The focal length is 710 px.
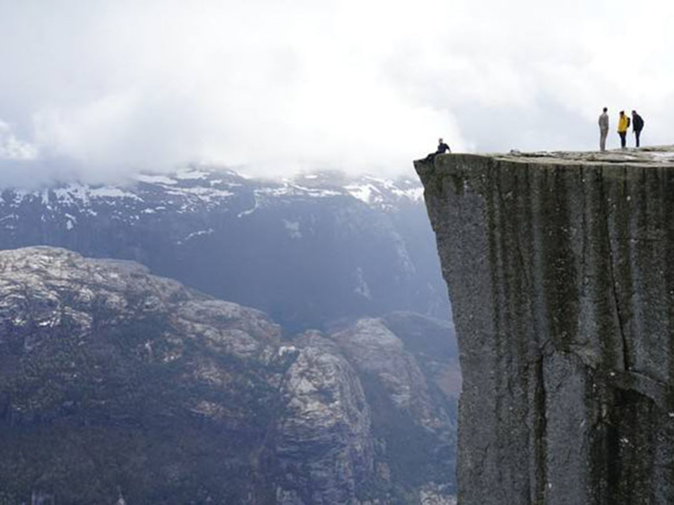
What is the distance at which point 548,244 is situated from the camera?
47.1ft

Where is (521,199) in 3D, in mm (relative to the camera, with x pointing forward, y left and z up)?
(14597, -3810, 1084)

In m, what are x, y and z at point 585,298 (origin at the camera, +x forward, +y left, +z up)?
(14.00, -4.92, -0.91)

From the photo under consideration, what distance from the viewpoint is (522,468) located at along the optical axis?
599 inches

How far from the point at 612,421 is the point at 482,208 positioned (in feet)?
16.4

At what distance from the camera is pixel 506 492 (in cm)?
1554

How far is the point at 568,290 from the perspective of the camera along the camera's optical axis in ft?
46.6

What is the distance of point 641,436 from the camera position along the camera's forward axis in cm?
1366

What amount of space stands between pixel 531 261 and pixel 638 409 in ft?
11.4

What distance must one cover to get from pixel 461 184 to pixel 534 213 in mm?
1769

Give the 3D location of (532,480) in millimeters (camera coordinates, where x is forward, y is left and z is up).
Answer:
(15063, -4167, -4852)

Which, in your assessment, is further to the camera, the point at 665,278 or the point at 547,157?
the point at 547,157

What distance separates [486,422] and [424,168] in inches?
229

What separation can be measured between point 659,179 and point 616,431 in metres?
4.96

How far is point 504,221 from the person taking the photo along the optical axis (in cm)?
1483

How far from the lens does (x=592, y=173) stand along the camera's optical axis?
13.7 meters

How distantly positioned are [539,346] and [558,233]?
239 centimetres

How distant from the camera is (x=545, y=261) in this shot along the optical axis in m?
14.4

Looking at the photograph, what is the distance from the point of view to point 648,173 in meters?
13.1
